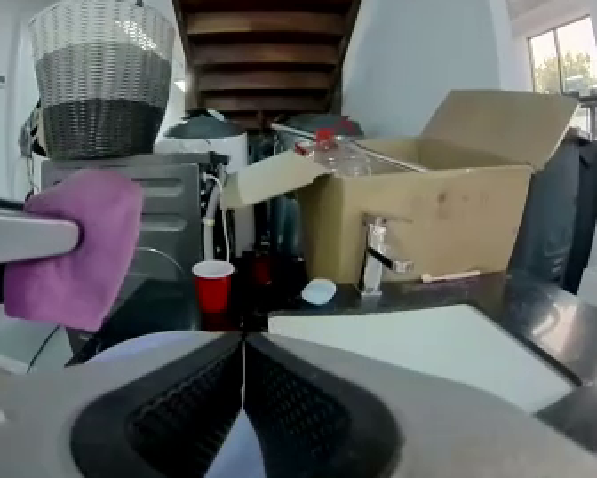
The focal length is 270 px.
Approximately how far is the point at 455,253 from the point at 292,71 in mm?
2038

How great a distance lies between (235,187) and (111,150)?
33.1cm

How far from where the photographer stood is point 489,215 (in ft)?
1.97

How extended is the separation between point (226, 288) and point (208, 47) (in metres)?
2.05

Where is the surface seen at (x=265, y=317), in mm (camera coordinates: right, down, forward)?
(-56, 140, 475)

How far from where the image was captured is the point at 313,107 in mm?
2321

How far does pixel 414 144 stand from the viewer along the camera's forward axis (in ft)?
3.41

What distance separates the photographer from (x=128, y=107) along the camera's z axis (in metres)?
0.52

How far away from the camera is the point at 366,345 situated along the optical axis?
43.6cm

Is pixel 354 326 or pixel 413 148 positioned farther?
pixel 413 148

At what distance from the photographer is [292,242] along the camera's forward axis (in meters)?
1.65

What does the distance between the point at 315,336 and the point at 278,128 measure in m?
0.94

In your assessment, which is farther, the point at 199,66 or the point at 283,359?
the point at 199,66

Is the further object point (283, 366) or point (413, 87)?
point (413, 87)

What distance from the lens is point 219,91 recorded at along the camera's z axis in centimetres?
206.7

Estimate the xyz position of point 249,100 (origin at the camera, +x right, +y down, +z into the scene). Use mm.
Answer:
(-421, -1266, 2225)

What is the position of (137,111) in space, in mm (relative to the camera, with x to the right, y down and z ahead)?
(-395, -315, 544)

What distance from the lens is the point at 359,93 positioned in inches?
74.03

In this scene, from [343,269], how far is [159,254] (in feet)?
1.56

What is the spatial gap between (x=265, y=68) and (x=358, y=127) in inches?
42.00

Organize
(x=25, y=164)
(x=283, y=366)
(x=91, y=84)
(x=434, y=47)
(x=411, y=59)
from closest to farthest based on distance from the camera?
(x=283, y=366), (x=91, y=84), (x=434, y=47), (x=411, y=59), (x=25, y=164)

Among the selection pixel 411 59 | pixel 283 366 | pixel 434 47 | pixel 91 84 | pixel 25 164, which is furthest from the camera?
pixel 25 164

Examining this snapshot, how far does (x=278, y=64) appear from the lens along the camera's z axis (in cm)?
188.0
